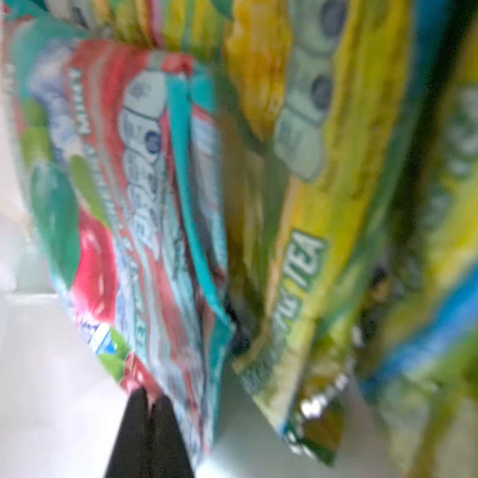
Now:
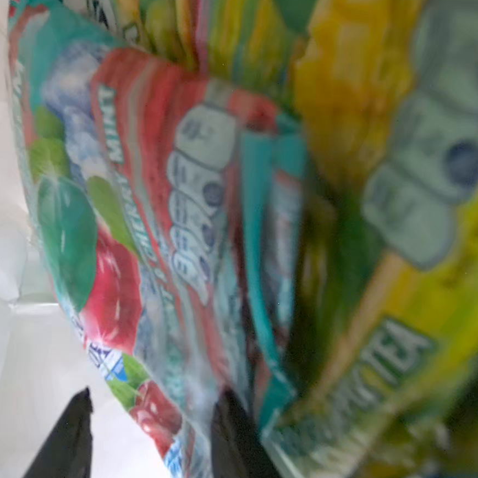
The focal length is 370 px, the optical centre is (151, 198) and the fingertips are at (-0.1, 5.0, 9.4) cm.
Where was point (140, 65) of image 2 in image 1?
[103, 48]
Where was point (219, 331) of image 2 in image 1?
[170, 281]
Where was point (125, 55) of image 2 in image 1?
[93, 44]
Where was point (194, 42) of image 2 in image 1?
[152, 33]
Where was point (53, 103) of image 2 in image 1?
[38, 93]
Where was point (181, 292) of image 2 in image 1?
[142, 257]
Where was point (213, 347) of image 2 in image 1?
[166, 303]
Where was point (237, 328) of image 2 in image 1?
[183, 273]
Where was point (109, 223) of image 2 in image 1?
[87, 200]
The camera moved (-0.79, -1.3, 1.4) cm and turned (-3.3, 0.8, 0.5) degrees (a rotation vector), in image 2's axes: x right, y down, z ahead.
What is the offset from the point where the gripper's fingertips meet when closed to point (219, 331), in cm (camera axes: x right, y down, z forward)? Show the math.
Match in image 1: (170, 281)
Lens distortion: small
With the camera's turn undone = (170, 281) rotated by (3.3, -0.8, -0.5) degrees = (165, 259)
Parallax in y = 259 − 331 = -72 px
Pixels from centre = 259 − 198 = 61 px
Depth = (focal length × move down − pixels from centre × move ahead) ÷ parallax = (370 × (-1.3) − 61 × 1.4) ÷ (-72) = (-481 − 85.4) ÷ (-72) = -566.4 ÷ (-72) = 7.9 cm
Right of the camera ≈ 1.4 cm
Down from the camera ≈ 2.6 cm
From the fingertips = (right, down, depth) − fingertips = (1.4, 2.6, 7.9) − (-0.1, 5.0, 9.4) = (1.5, -2.4, -1.5) cm
Between the fingers? no
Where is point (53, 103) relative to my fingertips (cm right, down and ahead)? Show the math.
Match in image 1: (38, 93)
Lens distortion: small
With the camera's turn undone = (38, 93) rotated by (3.3, -0.8, -0.5) degrees = (29, 70)
Parallax in y = 70 − 103 = -33 px
Pixels from centre = 70 − 198 = -128 px
Depth = (focal length × move down − pixels from centre × move ahead) ÷ parallax = (370 × (-1.3) − (-128) × 1.4) ÷ (-33) = (-481 − (-179.2)) ÷ (-33) = -301.8 ÷ (-33) = 9.1 cm
Right of the camera ≈ -2.4 cm
Down from the camera ≈ -2.2 cm
From the fingertips = (right, down, depth) − fingertips = (-2.4, -2.2, 9.1) − (-0.1, 5.0, 9.4) = (-2.3, -7.2, -0.3) cm
Between the fingers? no
